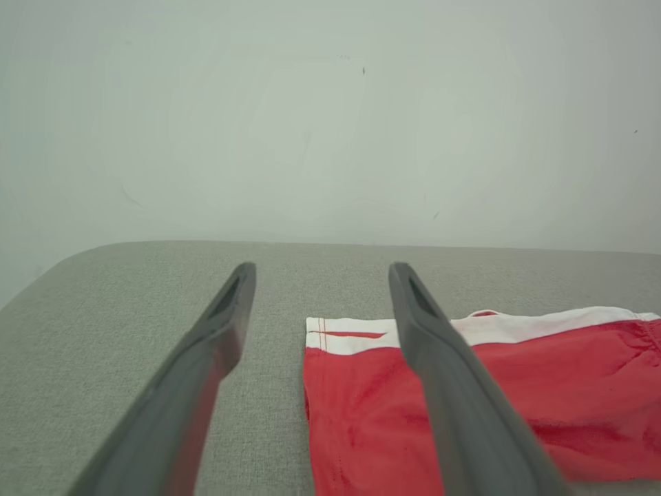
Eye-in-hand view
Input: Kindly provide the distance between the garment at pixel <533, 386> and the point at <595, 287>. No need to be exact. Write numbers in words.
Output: two hundred eighty-one millimetres
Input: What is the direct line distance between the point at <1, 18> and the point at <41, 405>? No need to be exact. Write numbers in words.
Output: five hundred sixty-six millimetres
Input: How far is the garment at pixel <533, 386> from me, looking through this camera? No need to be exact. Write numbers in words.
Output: two hundred thirty-four millimetres
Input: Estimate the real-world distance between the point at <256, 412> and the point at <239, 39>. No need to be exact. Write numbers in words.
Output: five hundred twenty millimetres
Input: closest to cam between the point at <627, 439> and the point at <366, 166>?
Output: the point at <627, 439>
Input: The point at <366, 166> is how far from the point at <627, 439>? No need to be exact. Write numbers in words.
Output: five hundred four millimetres
